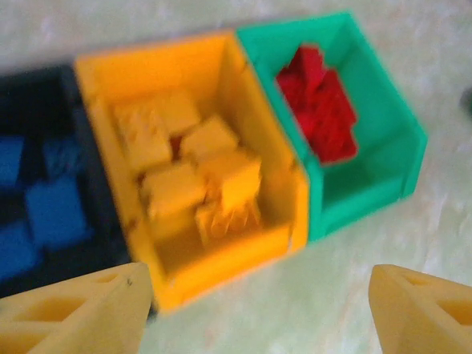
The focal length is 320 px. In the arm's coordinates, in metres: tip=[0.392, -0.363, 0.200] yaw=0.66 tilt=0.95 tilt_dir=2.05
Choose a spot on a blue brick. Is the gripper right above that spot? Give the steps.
Blue brick: at (54, 206)
Spot straight below the gripper: (211, 283)
Error right in the image ≈ -0.113 m
Error up in the image ≈ 0.047 m
Image right, in the arm's axes = (cos(yaw), sin(yaw)) = (cos(0.66), sin(0.66)) = (0.790, 0.613)
Image up, in the arm's axes = (-sin(yaw), cos(yaw)) = (-0.613, 0.790)
Move = error right · image right + error up · image up = -0.113 · (0.790, 0.613) + 0.047 · (-0.613, 0.790) = (-0.118, -0.032) m
New position = tip + move = (0.392, -0.363) + (-0.118, -0.032) = (0.274, -0.395) m
Distance to move = √((-0.118)² + (-0.032)²) = 0.122 m
Lined up (within 0.02 m)? 0.122 ≥ 0.02, so no
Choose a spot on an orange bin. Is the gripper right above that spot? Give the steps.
Orange bin: at (207, 66)
Spot straight below the gripper: (211, 283)
Error right in the image ≈ -0.018 m
Error up in the image ≈ 0.171 m
Image right, in the arm's axes = (cos(yaw), sin(yaw)) = (cos(0.66), sin(0.66)) = (0.790, 0.613)
Image up, in the arm's axes = (-sin(yaw), cos(yaw)) = (-0.613, 0.790)
Move = error right · image right + error up · image up = -0.018 · (0.790, 0.613) + 0.171 · (-0.613, 0.790) = (-0.119, 0.124) m
New position = tip + move = (0.392, -0.363) + (-0.119, 0.124) = (0.273, -0.239) m
Distance to move = √((-0.119)² + 0.124²) = 0.172 m
Lined up (within 0.02 m)? 0.172 ≥ 0.02, so no
